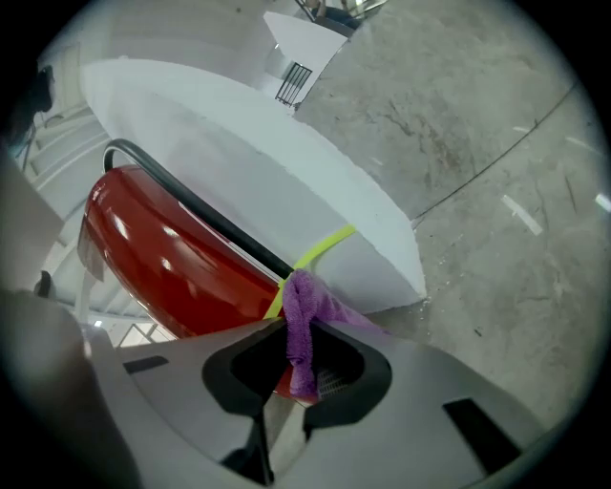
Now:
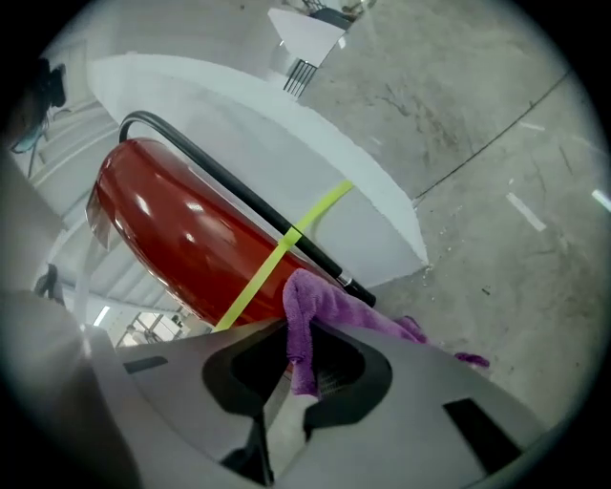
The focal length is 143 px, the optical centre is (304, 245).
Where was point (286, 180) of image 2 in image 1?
[284, 219]
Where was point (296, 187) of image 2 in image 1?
[295, 227]
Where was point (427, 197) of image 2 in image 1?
[427, 218]
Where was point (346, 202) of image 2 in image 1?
[347, 245]
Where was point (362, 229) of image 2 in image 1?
[362, 268]
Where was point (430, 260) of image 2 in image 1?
[428, 292]
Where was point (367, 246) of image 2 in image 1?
[366, 282]
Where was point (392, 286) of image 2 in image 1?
[390, 314]
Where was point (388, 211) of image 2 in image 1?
[389, 250]
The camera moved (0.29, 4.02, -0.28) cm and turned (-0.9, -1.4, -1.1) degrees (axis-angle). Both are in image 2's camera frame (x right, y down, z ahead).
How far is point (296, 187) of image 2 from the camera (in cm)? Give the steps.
In image 1: (295, 227)
Lens distortion: small
Without the rotation = (295, 227) rotated by (0.9, 1.4, 1.1) degrees = (299, 225)
Disparity in y = 225 - 187 = 38 px
Pixels from centre = 225 - 245 = -20 px
Depth = (focal length * move down - pixels from centre * move ahead) / disparity = (143 * 4.02 - (-20) * (-0.28)) / 38 = (574.86 - 5.6) / 38 = 569.26 / 38 = 15.0 cm
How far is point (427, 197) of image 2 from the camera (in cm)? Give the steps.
In image 1: (427, 218)
Lens distortion: too large to triangulate
Depth by eye ≈ 20.7 cm
